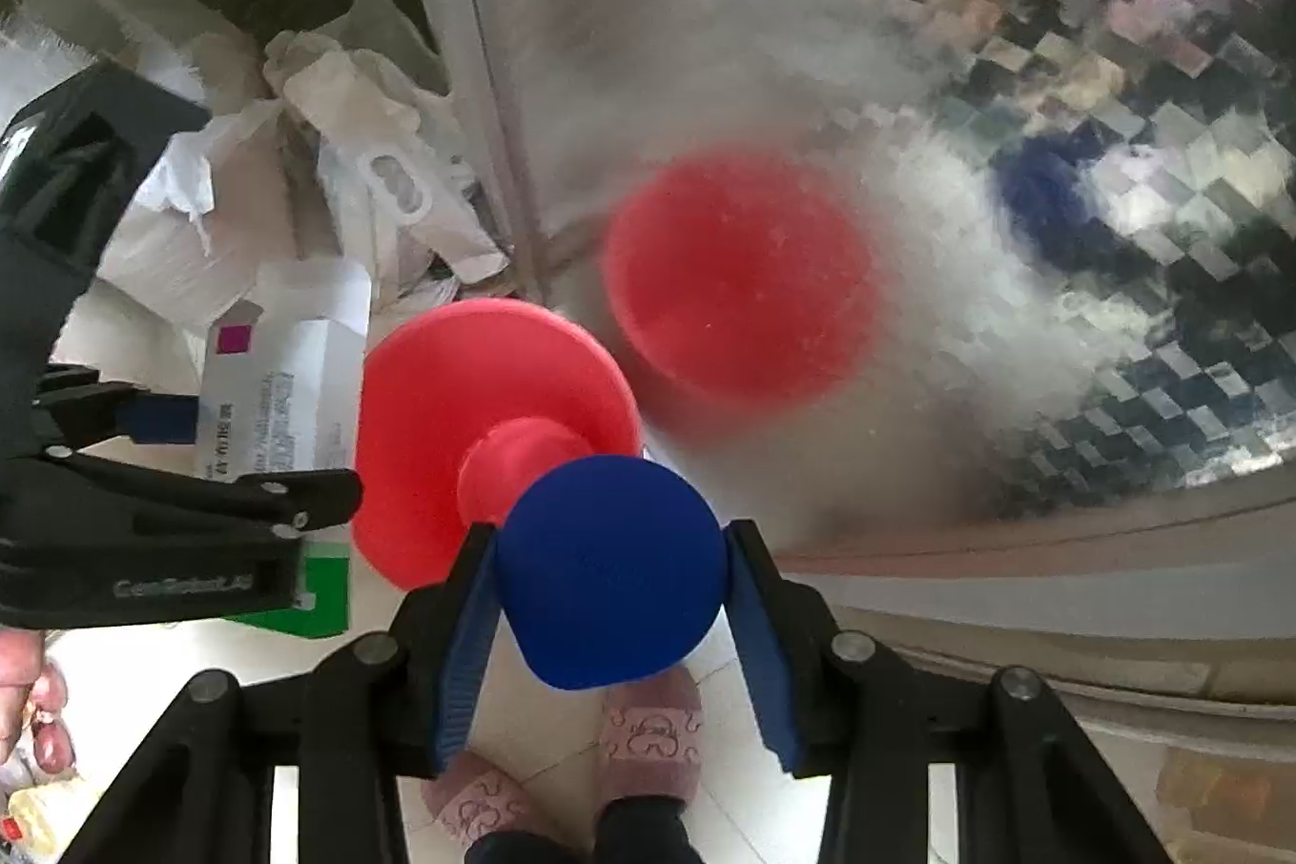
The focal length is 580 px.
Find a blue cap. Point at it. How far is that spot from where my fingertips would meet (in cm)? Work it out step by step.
Where the fingertips would meet: pixel (619, 545), depth ≈ 12.9 cm
Blue cap: pixel (611, 552), depth ≈ 10.4 cm
Forward = object depth - fingertip depth = 10.4 - 12.9 = -2.5 cm
Right of the fingertips ≈ -0.2 cm
Down from the fingertips ≈ -0.6 cm
Straight-line distance = sqrt(forward^2 + right^2 + down^2) = sqrt((-2.5)^2 + (-0.2)^2 + (-0.6)^2) = 2.6 cm
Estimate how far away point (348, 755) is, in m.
0.054
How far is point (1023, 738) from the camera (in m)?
0.052
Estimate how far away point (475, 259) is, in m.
0.491
